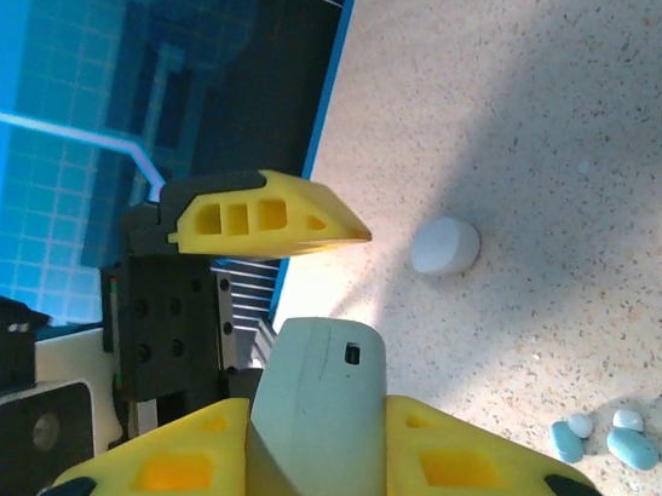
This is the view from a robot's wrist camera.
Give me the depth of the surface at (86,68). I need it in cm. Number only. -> 62.5
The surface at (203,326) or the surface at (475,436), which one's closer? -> surface at (475,436)
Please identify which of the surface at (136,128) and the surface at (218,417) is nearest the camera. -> surface at (218,417)
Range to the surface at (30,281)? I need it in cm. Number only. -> 65.4
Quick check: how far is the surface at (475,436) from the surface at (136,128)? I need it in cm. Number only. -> 69.2
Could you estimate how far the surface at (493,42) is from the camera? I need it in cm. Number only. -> 38.8
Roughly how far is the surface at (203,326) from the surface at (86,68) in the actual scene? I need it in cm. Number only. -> 58.5
